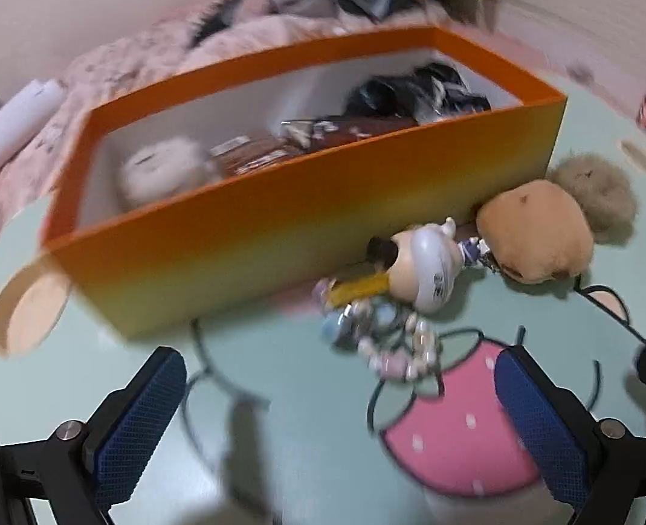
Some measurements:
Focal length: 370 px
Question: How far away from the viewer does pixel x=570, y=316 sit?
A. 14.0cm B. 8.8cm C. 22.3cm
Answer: A.

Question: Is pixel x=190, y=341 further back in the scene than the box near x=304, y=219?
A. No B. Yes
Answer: B.

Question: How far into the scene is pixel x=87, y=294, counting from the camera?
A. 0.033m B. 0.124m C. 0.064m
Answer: B.

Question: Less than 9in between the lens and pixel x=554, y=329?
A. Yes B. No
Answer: A.

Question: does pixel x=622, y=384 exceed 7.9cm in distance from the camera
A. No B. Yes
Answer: B.

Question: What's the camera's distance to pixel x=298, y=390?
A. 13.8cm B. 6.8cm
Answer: A.

